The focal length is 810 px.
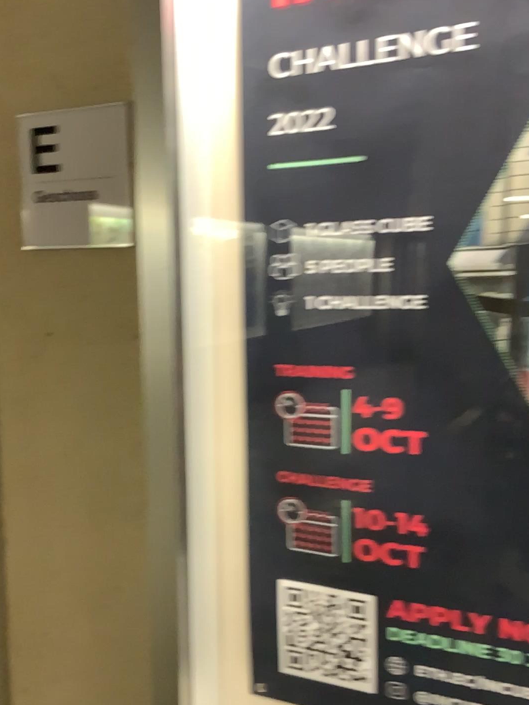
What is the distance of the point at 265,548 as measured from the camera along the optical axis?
1.14 metres

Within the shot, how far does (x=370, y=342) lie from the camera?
3.46ft

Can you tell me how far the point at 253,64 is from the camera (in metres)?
1.08

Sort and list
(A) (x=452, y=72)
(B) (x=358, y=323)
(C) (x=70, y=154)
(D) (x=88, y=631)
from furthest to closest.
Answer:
1. (D) (x=88, y=631)
2. (C) (x=70, y=154)
3. (B) (x=358, y=323)
4. (A) (x=452, y=72)

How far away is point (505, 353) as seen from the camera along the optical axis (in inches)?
38.6

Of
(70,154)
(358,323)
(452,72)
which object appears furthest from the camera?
(70,154)

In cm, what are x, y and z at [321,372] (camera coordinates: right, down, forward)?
(8, 3, 109)

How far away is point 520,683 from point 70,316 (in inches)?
33.2

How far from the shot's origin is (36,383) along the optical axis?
134 centimetres

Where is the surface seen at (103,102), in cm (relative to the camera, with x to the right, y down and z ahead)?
(-24, -38, 123)

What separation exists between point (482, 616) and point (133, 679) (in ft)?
1.99

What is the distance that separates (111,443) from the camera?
4.20ft

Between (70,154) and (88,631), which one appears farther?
(88,631)

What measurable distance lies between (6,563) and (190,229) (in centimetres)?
75

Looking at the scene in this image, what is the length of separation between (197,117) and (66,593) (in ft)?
2.67

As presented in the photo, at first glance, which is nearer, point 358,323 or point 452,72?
point 452,72

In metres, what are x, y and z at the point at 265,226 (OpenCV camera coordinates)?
(0.00, -0.17, 1.10)

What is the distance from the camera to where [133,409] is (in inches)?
48.0

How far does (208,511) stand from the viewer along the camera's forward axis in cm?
118

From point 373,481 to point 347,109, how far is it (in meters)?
0.48

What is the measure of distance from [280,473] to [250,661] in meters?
0.29

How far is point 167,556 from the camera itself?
42.5 inches
